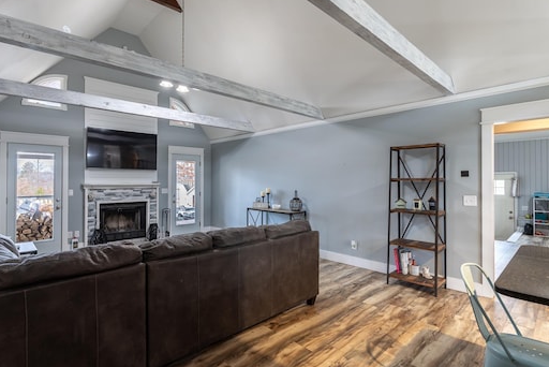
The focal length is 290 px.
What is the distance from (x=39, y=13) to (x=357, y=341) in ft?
13.7

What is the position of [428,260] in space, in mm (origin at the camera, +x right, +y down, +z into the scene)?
(2054, 1037, 4077)

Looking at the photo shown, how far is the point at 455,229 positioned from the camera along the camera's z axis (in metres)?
3.85

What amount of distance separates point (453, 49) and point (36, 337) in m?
4.40

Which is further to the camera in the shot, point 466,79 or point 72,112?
point 72,112

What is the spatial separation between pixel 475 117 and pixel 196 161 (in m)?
5.79

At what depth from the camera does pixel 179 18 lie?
4.98 m

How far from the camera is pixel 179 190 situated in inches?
276

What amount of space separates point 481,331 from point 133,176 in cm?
621

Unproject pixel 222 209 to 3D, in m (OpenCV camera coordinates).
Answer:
(-1.37, 0.68, 7.38)

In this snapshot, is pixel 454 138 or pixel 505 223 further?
pixel 505 223

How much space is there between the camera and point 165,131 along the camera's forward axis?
22.1 ft

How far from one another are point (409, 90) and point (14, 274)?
4471 mm

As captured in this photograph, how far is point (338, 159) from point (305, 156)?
735mm

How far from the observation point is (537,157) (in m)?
8.08

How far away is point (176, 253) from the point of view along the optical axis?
2.01m

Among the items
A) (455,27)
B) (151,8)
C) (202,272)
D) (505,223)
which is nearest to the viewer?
(202,272)

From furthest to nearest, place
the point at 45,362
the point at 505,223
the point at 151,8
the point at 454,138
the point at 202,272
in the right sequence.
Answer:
the point at 505,223
the point at 151,8
the point at 454,138
the point at 202,272
the point at 45,362

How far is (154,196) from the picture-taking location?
640cm

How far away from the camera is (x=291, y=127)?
5727mm

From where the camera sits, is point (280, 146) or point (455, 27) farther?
point (280, 146)

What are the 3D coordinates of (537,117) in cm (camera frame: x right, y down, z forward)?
(276, -69, 329)

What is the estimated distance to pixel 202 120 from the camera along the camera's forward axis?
17.4 feet
